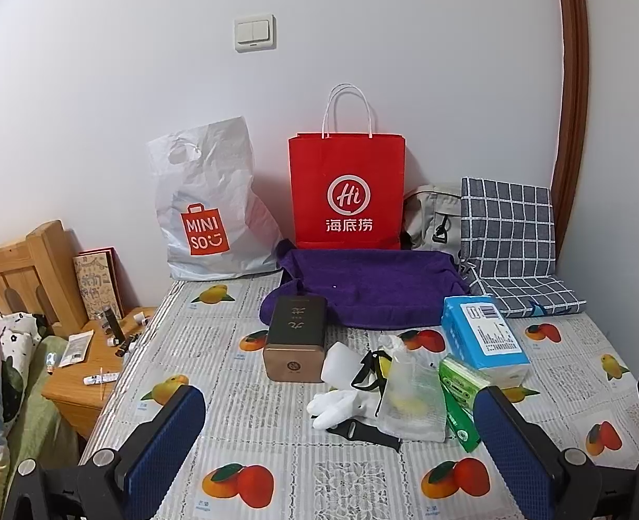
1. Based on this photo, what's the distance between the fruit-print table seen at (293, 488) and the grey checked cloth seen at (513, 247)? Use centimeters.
approx. 63.2 cm
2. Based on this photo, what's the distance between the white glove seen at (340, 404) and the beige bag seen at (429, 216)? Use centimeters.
approx. 48.2 cm
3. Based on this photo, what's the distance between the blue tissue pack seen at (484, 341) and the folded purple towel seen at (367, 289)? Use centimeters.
approx. 26.2 cm
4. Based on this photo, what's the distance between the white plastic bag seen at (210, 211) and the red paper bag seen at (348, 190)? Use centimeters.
approx. 27.2 cm
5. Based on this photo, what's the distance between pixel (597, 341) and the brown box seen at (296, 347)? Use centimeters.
approx. 57.7 cm
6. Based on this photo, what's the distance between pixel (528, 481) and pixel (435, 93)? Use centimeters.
approx. 77.6 cm
